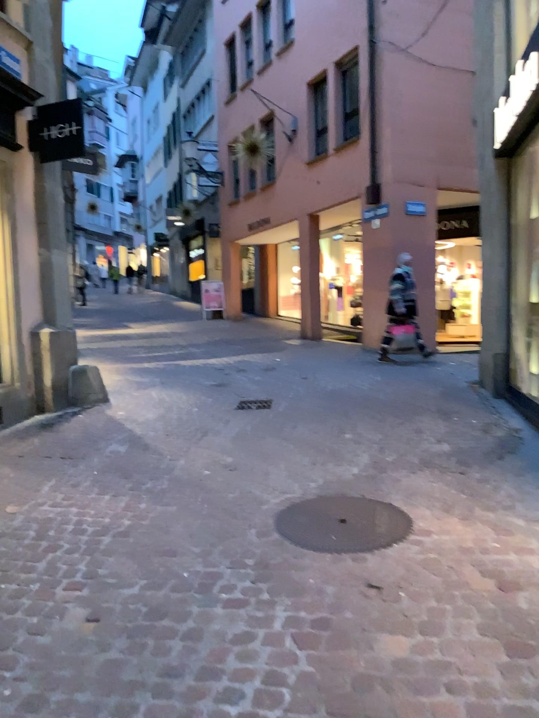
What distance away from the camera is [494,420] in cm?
493

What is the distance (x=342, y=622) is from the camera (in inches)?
86.4

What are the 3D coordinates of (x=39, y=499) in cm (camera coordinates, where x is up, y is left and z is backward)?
(-89, 138, -360)

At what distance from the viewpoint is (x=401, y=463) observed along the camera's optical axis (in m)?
3.97

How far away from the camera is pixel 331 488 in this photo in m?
3.59

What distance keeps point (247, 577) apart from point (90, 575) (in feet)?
2.32

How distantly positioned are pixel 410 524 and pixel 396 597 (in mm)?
703

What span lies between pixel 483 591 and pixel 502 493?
1.12m

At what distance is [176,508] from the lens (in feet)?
11.1

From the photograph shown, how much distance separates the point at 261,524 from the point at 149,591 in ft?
2.56

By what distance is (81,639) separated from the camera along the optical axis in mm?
2186

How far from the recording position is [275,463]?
4094 mm

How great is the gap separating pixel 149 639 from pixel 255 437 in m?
2.53

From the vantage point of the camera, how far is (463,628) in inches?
82.8

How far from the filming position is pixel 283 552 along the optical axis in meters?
2.79

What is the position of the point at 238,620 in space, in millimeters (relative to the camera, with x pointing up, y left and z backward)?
(-1014, 112, -2256)

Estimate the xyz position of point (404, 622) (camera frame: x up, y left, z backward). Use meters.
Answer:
(-0.98, -0.49, -2.16)
